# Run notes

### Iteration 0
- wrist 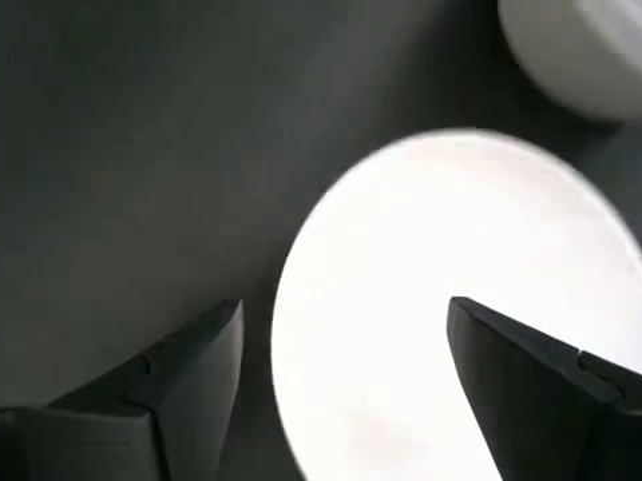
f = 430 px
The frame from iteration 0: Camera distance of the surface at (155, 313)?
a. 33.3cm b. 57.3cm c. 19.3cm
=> c.
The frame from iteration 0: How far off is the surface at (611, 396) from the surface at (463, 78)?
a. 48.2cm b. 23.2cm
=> b.

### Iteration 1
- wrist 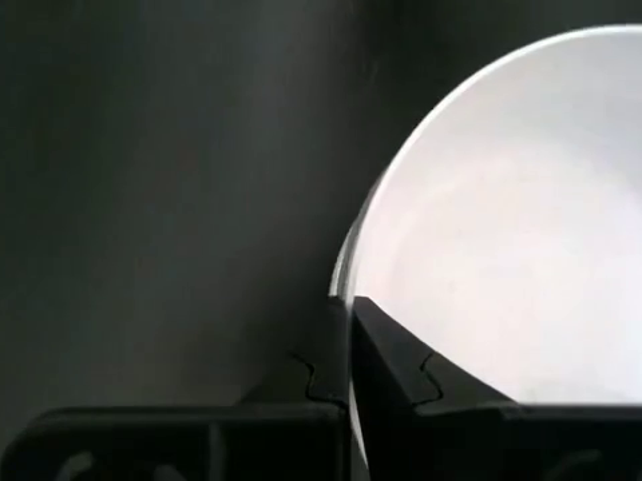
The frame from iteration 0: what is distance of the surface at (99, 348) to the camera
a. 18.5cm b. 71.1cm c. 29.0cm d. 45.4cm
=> a.

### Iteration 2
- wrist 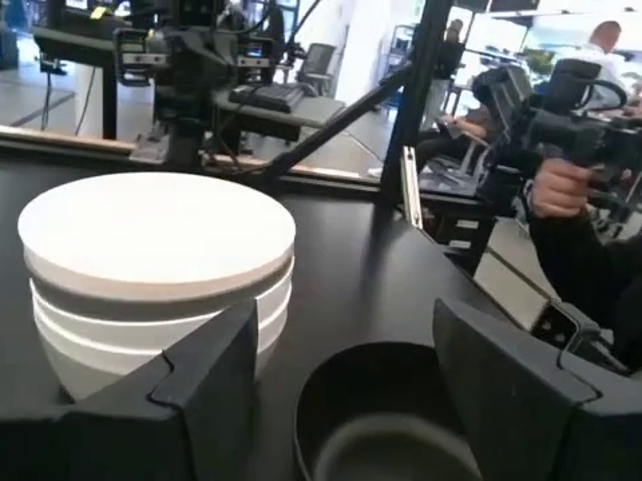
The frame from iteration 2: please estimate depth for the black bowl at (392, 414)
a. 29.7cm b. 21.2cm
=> a.
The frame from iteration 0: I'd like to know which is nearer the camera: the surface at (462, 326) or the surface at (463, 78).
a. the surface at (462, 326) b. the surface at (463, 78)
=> a.

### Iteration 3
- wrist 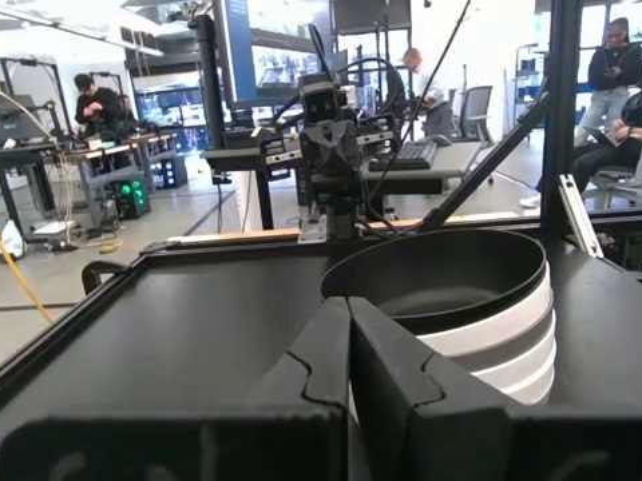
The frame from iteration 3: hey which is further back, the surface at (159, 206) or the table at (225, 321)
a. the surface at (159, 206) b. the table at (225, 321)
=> a.
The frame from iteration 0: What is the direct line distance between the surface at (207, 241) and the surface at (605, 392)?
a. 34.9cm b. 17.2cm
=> b.
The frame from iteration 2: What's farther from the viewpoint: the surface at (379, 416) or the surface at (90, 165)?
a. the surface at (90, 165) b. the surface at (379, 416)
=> a.
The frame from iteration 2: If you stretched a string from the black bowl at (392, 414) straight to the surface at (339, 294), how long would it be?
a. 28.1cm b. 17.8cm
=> b.
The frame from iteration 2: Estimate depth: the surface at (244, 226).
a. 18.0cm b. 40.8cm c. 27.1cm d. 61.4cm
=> c.
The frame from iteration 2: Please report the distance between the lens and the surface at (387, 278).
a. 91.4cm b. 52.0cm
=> b.
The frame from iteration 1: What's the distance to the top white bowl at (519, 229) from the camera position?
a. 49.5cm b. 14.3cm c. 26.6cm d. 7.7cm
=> b.
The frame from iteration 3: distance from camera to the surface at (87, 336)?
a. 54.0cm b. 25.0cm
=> a.
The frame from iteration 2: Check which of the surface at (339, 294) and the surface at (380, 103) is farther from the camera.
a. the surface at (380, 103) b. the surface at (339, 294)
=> a.
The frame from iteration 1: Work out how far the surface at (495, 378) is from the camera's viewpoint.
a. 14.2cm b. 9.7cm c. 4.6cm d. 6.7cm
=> a.
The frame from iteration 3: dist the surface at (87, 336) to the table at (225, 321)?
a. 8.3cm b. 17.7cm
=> b.
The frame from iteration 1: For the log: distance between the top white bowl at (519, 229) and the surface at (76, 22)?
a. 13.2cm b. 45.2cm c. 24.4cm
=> c.
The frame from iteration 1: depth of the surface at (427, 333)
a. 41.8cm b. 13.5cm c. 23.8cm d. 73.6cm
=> b.
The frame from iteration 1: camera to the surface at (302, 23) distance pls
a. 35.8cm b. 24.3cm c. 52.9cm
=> b.
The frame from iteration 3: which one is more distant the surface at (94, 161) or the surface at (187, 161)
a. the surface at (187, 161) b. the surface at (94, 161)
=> a.
